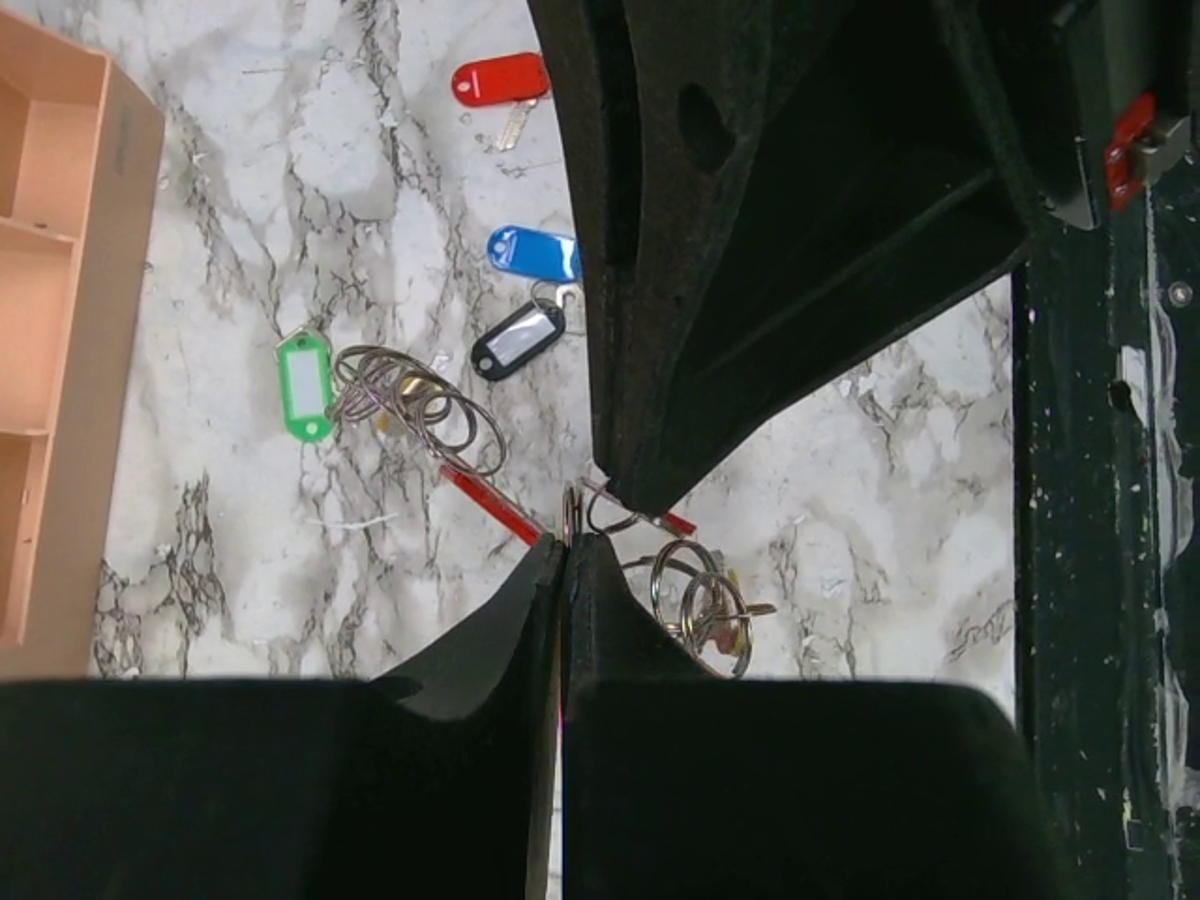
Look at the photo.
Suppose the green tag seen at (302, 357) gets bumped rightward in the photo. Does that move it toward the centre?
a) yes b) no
a) yes
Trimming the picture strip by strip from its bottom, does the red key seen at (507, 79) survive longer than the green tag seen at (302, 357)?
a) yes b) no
a) yes
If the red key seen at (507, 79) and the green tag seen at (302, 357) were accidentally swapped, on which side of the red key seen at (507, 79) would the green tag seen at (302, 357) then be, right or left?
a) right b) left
a) right
